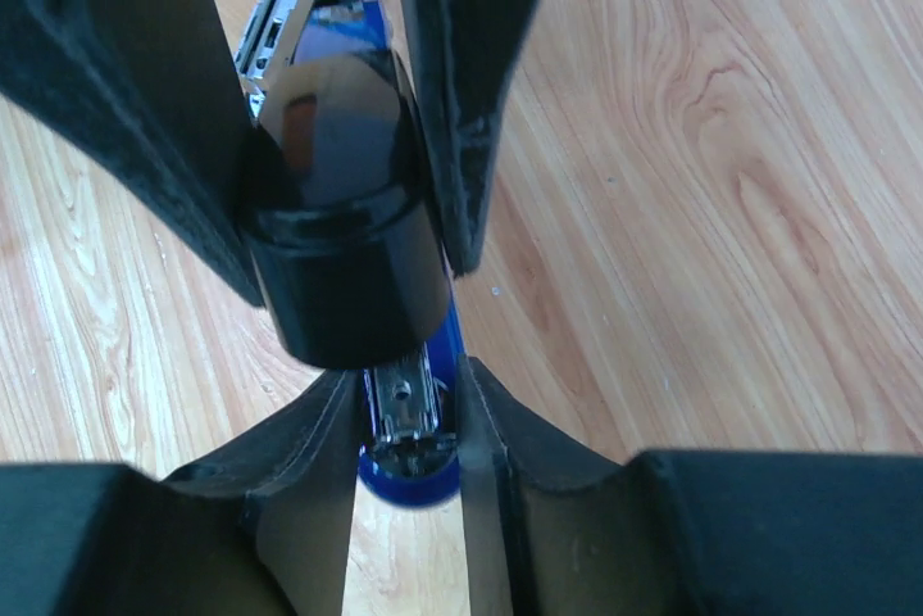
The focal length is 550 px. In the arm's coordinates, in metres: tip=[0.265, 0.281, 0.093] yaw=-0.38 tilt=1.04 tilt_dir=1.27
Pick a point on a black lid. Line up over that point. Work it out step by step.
Black lid: pixel (339, 256)
Going straight down, the gripper lands at: (385, 371)
Gap right in the image ≈ 0.009 m, ignoring height (the point only appears left of the landing spot because of the viewpoint)
Gap up in the image ≈ 0.011 m
Image right, in the arm's axes = (cos(yaw), sin(yaw)) = (cos(-0.38), sin(-0.38)) = (0.929, -0.371)
Image up, in the arm's axes = (-sin(yaw), cos(yaw)) = (0.371, 0.929)
Move = gap right × image right + gap up × image up = 0.009 × (0.929, -0.371) + 0.011 × (0.371, 0.929) = (0.012, 0.007) m
New position = tip + move = (0.265, 0.281) + (0.012, 0.007) = (0.277, 0.288) m
Distance to move = √(0.012² + 0.007²) = 0.014 m
Lined up already (within 0.02 m)? 0.014 < 0.02, so yes
